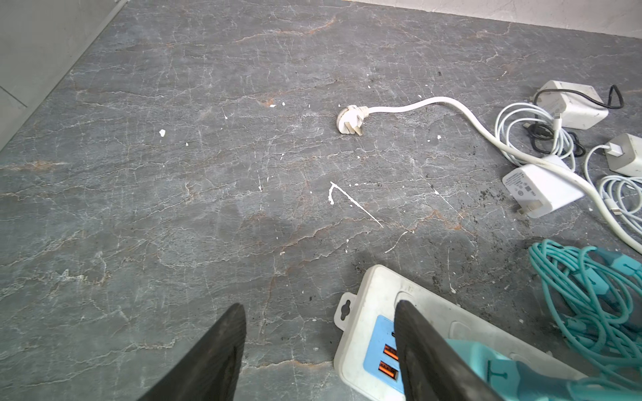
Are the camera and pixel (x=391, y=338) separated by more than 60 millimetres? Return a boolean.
True

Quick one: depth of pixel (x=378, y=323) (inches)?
About 6.3 inches

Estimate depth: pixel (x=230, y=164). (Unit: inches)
About 9.7 inches

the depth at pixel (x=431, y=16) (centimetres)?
About 41.7 centimetres

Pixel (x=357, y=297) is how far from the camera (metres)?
About 0.177 metres

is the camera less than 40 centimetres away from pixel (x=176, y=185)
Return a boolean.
True

